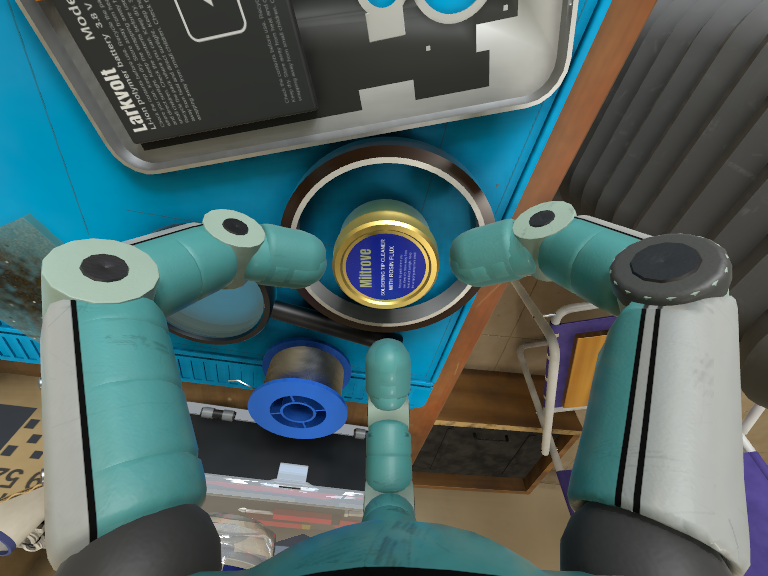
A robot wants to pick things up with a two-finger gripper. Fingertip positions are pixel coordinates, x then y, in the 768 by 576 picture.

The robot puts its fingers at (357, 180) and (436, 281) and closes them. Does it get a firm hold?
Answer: Yes

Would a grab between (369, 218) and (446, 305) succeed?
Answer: No

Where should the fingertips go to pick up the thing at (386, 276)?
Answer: [[310, 243], [460, 244]]

